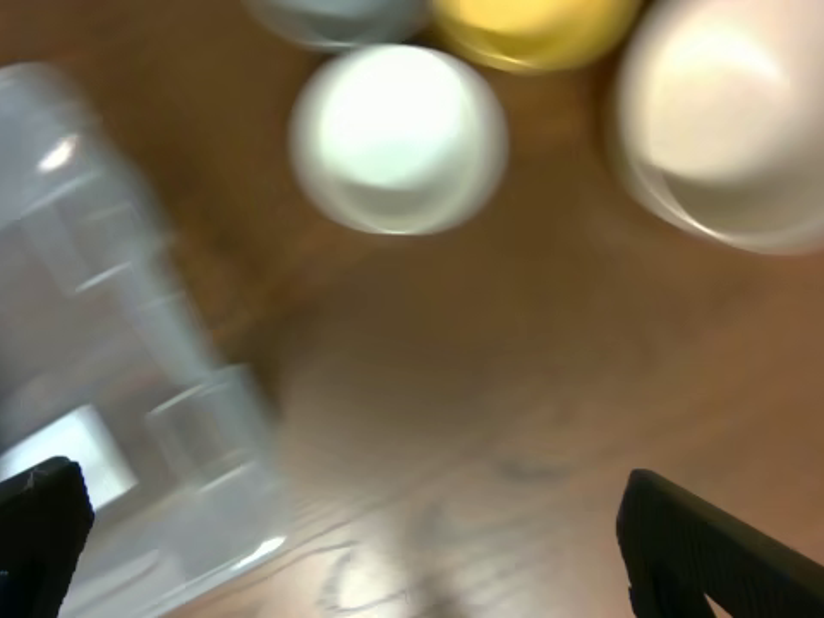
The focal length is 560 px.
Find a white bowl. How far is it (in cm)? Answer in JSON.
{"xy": [397, 139], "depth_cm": 39.2}
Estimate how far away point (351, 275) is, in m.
0.401
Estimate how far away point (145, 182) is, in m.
0.398
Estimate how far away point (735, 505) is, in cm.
40.7
